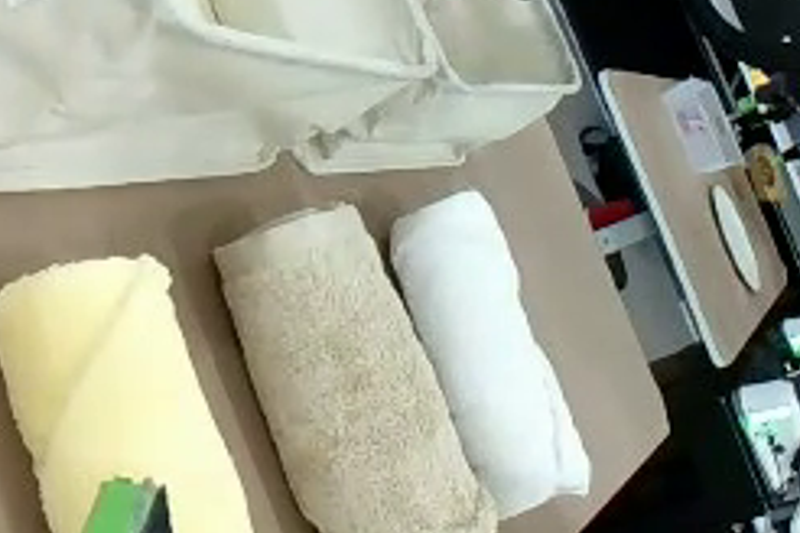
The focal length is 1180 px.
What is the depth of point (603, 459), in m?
1.016
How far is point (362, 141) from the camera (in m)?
0.767
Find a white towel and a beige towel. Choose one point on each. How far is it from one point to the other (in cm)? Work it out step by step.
White towel: pixel (450, 255), depth ~ 77.8 cm
Beige towel: pixel (395, 498), depth ~ 55.8 cm
Difference across the image ~ 10.6 cm
Depth difference = 77.8 - 55.8 = 22.0 cm
Total distance = sqrt(difference across the image**2 + depth difference**2) = sqrt(10.6**2 + 22.0**2) = 24.4 cm
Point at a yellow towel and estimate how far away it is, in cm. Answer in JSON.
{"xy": [105, 391], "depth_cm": 41.7}
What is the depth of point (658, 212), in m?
2.201
